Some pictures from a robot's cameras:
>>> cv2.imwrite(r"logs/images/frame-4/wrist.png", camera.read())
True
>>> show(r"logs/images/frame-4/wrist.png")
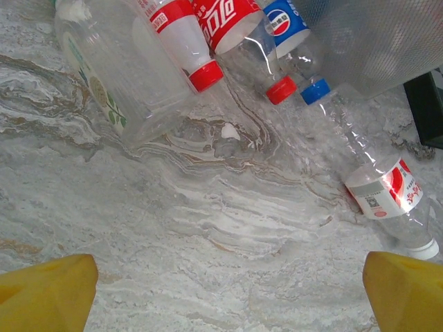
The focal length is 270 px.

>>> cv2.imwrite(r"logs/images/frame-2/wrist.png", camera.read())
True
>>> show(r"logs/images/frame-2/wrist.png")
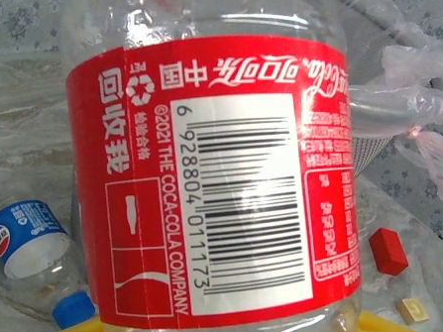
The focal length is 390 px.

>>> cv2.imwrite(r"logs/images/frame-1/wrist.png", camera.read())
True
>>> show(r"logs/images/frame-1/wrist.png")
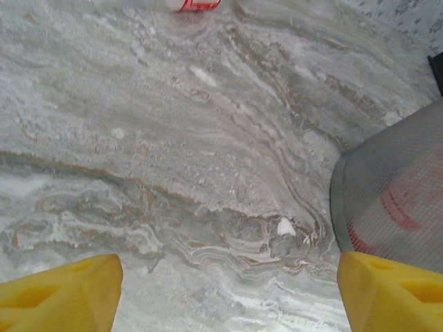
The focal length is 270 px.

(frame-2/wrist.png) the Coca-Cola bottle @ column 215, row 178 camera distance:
0.059 m
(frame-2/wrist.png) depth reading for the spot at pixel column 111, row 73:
0.063 m
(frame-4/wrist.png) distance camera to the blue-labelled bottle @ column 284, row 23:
0.287 m
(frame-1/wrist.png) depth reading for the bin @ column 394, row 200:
0.245 m
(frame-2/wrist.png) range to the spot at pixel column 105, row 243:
0.064 m
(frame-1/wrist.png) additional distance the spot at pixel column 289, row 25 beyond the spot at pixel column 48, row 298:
0.330 m
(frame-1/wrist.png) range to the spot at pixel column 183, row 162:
0.246 m
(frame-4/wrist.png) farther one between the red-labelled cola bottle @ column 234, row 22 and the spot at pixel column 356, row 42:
the spot at pixel column 356, row 42
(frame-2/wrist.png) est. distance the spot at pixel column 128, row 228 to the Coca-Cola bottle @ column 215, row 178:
0.016 m
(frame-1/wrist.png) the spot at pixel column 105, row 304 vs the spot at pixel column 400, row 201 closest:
the spot at pixel column 105, row 304
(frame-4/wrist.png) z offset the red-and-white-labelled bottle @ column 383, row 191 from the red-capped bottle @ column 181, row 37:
0.053 m
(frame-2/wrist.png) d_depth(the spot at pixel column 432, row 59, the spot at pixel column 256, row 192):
0.188 m
